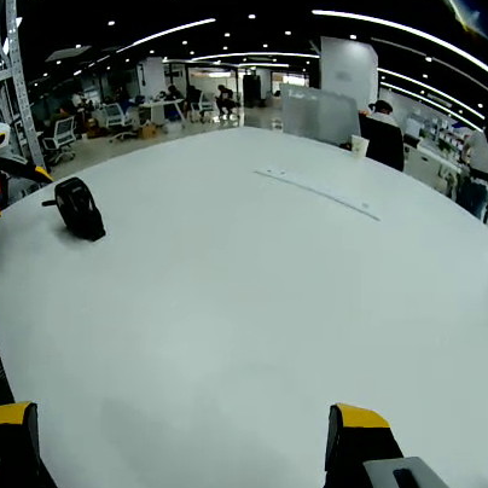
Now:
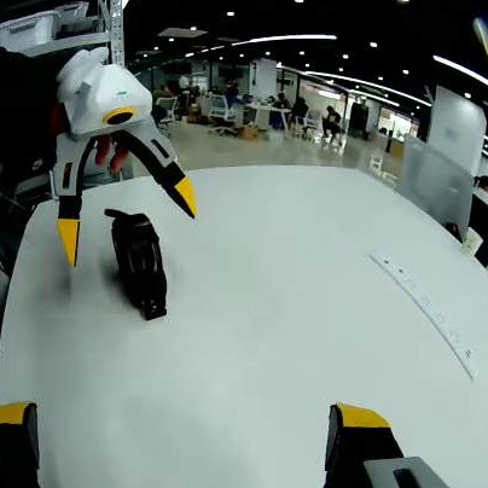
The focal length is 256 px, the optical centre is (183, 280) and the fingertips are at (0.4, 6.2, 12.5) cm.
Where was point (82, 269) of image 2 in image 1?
[37, 237]
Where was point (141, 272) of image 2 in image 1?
[82, 207]
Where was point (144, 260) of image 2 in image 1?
[82, 199]
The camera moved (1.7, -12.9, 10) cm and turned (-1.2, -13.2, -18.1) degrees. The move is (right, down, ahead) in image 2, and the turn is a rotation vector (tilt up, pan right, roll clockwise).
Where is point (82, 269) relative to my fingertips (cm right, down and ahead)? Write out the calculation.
Same point in image 1: (37, 237)
Lens distortion: too large to triangulate
Estimated depth ≈ 33.1 cm
Right of the camera ≈ -13.7 cm
Down from the camera ≈ -1.4 cm
Offset = (right, down, depth) − fingertips = (-13.7, -1.4, 33.1) − (0.4, 6.2, 12.5) = (-14.1, -7.6, 20.6) cm
Is that point where the fingertips would close? no
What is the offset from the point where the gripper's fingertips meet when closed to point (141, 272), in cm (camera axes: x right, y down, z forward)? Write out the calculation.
Same point in image 1: (82, 207)
Lens distortion: too large to triangulate
Estimated depth ≈ 26.1 cm
Right of the camera = (x − centre x) × depth ÷ focal length = (141 − 183) × 26.1 ÷ 256 = -4.3 cm
Down from the camera = (y − centre y) × depth ÷ focal length = (272 − 280) × 26.1 ÷ 256 = -0.8 cm
Offset = (right, down, depth) − fingertips = (-4.3, -0.8, 26.1) − (0.4, 6.2, 12.5) = (-4.7, -7.0, 13.6) cm
Is that point where the fingertips would close? no
